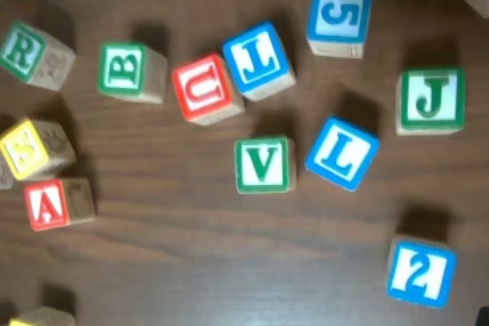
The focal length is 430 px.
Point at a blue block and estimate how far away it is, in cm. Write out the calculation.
Position in the image: (344, 148)
Edge pixels: (329, 180), (355, 128)
Size in the image = √((355 - 329)² + (180 - 128)²) = 58 px
Actual size ≈ 3.1 cm
Distance = focal length · actual size / size in the image = 430 · 3.1 / 58 = 23.0 cm
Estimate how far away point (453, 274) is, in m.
0.247
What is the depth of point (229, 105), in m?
0.242
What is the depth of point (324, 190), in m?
0.262
